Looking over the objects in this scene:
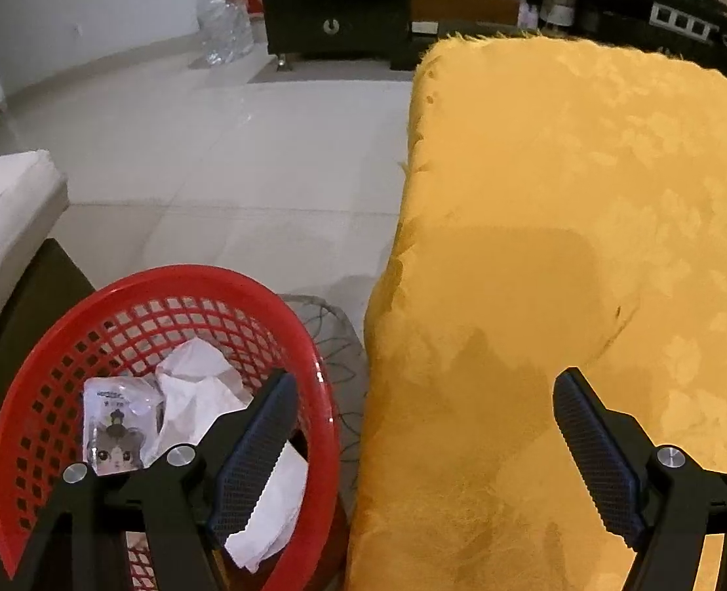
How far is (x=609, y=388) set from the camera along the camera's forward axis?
0.153 meters

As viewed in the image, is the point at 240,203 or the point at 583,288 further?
the point at 240,203

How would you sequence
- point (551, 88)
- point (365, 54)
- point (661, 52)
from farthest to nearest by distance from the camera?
point (365, 54) > point (661, 52) > point (551, 88)

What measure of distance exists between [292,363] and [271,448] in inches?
2.77

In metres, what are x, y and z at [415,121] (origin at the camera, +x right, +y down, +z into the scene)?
(0.040, -0.140, 0.305)

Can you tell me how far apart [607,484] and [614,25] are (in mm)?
1358

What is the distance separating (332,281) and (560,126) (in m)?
0.495

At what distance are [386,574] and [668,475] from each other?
10.5 cm

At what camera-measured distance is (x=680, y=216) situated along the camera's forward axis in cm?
21.2

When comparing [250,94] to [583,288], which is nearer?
[583,288]

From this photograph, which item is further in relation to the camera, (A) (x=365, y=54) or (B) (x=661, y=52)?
(A) (x=365, y=54)

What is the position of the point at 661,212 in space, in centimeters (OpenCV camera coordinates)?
(19.9, -5.5, 21.5)

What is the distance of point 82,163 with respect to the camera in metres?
1.142

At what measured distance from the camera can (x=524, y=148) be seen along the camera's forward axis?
261 mm

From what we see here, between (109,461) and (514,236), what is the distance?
0.888ft

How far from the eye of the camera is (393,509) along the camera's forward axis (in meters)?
0.137

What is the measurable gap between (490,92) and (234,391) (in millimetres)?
315

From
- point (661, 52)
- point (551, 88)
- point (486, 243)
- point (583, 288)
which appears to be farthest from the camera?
point (661, 52)

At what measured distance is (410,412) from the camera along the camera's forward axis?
16.0 cm

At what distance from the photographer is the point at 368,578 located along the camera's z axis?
12.1cm

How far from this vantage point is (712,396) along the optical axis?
0.139m

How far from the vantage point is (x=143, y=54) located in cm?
169.3

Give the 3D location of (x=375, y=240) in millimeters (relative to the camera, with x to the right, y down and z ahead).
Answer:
(23, -103, 759)
